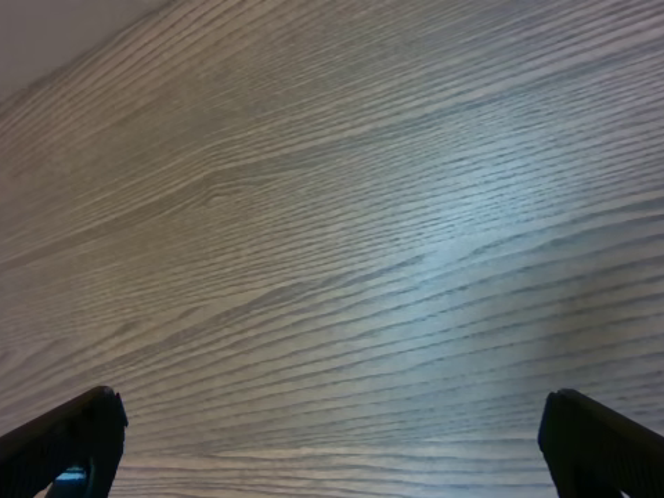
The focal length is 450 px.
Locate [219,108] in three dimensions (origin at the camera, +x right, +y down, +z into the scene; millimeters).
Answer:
(-90, -113, 359)

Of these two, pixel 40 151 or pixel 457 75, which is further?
pixel 40 151

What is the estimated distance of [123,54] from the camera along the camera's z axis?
0.398 metres

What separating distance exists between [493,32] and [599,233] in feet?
0.453

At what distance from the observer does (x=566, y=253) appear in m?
0.263

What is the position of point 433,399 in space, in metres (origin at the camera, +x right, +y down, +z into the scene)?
(0.067, 0.099, 0.295)

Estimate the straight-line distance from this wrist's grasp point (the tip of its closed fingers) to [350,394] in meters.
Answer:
0.234

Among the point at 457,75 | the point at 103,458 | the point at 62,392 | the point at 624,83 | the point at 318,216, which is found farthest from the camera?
the point at 62,392

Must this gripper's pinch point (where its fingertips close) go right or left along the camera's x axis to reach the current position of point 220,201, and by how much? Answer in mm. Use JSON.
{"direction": "left", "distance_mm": 89}

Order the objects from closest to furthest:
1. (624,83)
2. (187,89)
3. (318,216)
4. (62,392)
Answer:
(624,83) → (318,216) → (187,89) → (62,392)

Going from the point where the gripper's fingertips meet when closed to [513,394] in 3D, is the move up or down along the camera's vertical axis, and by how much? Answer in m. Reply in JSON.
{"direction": "down", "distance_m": 0.056}

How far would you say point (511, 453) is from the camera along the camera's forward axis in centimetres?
27.6

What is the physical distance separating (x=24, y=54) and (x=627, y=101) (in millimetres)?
479

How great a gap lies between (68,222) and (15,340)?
14.7cm

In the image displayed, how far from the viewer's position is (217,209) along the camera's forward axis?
1.184ft

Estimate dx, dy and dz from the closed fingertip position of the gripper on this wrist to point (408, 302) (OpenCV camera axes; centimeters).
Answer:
(5.2, 0.1, 20.6)

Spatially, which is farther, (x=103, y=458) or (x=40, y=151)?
(x=40, y=151)

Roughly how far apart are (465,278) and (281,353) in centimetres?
14.7

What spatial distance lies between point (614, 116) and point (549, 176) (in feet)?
0.152

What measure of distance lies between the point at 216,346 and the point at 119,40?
0.286m

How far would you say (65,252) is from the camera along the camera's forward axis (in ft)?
1.417

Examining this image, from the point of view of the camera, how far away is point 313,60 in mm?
326

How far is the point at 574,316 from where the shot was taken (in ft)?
0.858

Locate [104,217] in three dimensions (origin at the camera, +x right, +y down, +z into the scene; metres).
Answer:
(-0.209, -0.029, 0.411)

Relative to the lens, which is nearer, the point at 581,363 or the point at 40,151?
the point at 581,363

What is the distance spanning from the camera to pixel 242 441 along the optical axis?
354 mm

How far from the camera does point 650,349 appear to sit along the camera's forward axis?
0.810 ft
